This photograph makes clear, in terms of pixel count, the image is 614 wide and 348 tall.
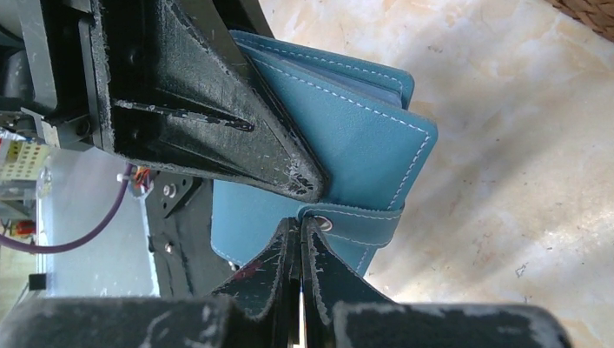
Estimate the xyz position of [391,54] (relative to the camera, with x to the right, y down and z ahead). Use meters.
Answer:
(0.048, -0.068, 0.213)

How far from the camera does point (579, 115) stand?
14.6 cm

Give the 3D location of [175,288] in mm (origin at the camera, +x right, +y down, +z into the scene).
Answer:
(-119, 103, 339)

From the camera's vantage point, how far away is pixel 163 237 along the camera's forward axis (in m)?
0.366

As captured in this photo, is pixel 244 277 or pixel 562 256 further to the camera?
pixel 562 256

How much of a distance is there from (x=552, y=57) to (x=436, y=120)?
0.180 feet

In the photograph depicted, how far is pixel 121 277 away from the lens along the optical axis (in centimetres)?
43.1

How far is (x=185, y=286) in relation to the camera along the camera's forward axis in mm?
329

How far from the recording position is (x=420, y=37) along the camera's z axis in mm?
200

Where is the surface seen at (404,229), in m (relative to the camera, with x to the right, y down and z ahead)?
(0.050, 0.029, 0.194)

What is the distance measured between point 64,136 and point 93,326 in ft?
0.395

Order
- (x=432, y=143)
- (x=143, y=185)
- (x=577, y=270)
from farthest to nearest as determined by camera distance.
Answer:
(x=143, y=185)
(x=577, y=270)
(x=432, y=143)

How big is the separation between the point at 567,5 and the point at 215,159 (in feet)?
0.481

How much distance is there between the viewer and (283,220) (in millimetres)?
138

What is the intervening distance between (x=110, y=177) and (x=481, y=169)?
0.469 metres

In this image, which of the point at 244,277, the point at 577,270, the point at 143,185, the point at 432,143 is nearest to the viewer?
the point at 244,277

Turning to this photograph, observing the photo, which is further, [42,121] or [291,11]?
[291,11]

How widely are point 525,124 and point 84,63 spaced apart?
172mm

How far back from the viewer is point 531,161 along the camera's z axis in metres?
0.156

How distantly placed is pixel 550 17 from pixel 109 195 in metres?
0.499

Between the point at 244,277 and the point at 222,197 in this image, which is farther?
the point at 222,197

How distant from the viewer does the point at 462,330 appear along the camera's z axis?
3.2 centimetres

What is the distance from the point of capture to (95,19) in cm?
11.4
